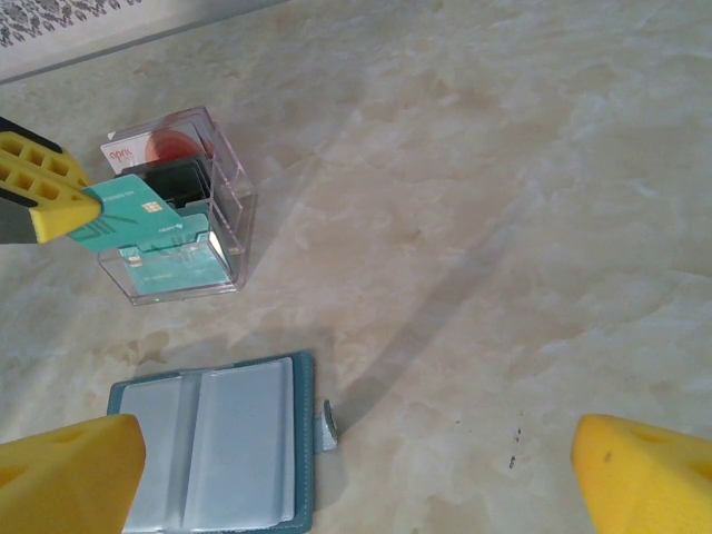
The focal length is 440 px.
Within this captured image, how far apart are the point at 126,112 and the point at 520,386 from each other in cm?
52.0

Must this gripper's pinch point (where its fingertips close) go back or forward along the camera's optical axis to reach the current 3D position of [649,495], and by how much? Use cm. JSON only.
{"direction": "back", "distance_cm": 2.2}

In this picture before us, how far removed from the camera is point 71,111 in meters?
0.561

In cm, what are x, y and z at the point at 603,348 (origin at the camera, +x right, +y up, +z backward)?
(13.4, -4.2, -23.6)

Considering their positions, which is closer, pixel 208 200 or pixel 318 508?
pixel 318 508

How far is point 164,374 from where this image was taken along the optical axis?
317mm

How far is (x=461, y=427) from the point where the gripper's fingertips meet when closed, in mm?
166

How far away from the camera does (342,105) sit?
0.396m

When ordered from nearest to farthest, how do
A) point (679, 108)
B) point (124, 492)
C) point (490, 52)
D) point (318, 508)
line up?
point (124, 492), point (318, 508), point (679, 108), point (490, 52)

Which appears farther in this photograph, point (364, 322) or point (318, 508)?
point (364, 322)

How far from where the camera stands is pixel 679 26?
0.318 m

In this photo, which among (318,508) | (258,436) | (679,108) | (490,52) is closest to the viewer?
(318,508)

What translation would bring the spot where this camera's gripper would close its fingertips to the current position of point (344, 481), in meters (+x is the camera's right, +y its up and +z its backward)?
(-0.007, -0.083, -0.154)

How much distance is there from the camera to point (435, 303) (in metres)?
0.279

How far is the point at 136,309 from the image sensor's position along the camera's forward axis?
36.1cm

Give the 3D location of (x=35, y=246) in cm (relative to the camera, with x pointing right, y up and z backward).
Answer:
(-33.3, 2.6, -44.8)

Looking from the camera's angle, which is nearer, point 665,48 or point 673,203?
point 673,203

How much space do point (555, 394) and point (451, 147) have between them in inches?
7.58

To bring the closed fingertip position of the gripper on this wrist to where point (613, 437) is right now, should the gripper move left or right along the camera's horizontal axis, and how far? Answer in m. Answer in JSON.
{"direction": "right", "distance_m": 0.047}

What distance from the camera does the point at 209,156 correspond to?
1.081 ft

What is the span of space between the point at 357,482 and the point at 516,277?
6.02 inches

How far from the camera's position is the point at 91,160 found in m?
0.490

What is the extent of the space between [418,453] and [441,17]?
1.256 ft

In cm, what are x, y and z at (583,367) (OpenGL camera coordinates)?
(12.3, -5.2, -23.4)

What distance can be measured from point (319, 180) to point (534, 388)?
225mm

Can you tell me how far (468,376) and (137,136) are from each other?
0.969 feet

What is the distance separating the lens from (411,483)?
0.773 feet
